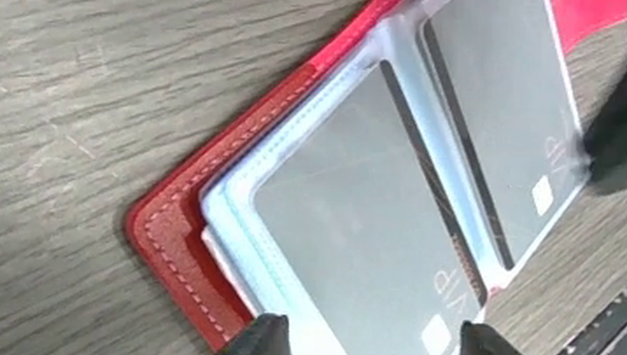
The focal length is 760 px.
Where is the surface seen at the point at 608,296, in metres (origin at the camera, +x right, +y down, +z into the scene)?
(0.127, 0.051, 0.312)

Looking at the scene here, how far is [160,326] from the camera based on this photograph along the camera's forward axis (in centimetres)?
15.8

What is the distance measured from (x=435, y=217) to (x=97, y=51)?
0.099 meters

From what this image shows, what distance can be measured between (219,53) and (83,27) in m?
0.030

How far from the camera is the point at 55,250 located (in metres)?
0.142

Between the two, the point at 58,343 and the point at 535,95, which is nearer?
the point at 58,343

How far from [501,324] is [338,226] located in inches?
4.04

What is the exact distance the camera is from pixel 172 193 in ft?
0.507

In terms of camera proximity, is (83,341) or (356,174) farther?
(356,174)

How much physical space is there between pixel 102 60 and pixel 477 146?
0.110 meters

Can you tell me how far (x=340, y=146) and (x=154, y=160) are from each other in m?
0.044

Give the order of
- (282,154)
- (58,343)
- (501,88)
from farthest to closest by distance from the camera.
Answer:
(501,88), (282,154), (58,343)

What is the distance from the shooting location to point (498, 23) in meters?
0.215

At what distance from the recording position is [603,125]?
169mm

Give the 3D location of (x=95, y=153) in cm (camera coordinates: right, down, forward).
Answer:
(-4.0, -0.4, 14.6)

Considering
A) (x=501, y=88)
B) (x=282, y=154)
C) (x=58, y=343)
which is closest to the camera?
(x=58, y=343)

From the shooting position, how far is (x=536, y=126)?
9.18 inches

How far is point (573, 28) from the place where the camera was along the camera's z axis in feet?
0.855

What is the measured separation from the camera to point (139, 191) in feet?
0.502

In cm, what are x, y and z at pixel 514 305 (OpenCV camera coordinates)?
(7.0, 4.5, 25.6)

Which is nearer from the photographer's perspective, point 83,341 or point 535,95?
point 83,341

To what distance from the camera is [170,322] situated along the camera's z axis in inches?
6.29

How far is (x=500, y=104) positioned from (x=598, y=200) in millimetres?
103
